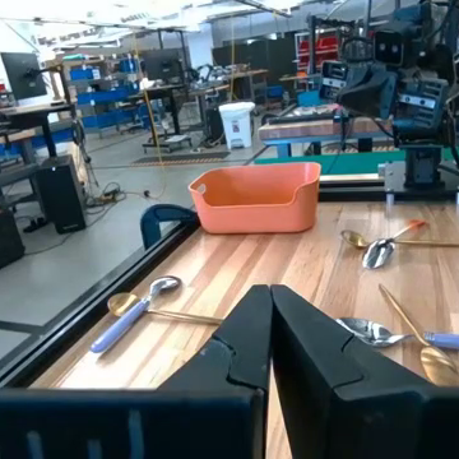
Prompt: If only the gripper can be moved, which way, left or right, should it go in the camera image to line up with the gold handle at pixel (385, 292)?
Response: right

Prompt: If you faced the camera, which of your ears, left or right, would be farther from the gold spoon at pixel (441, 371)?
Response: right

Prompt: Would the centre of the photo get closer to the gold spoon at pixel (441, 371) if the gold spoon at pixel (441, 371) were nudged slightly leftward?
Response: yes

